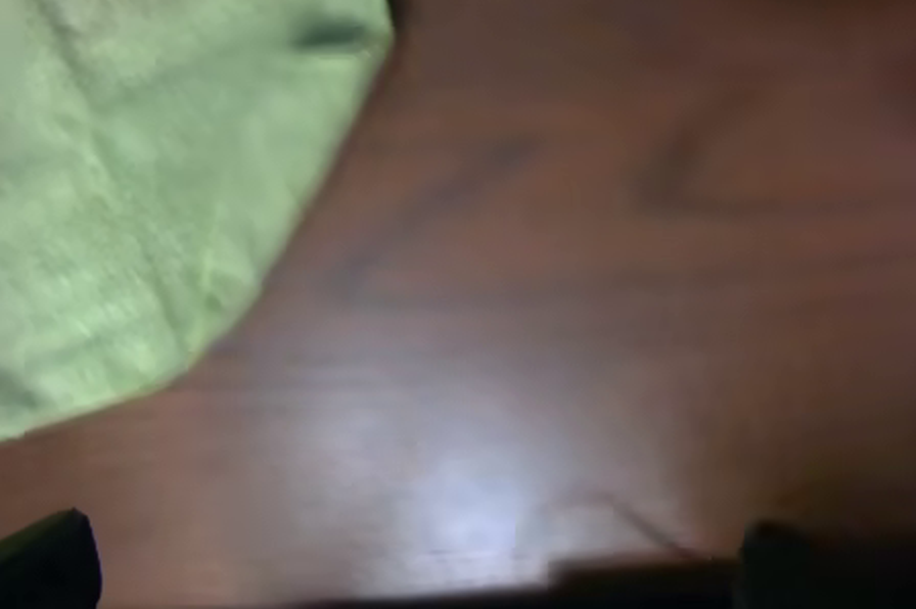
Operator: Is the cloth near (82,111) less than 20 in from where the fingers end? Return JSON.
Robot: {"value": true}
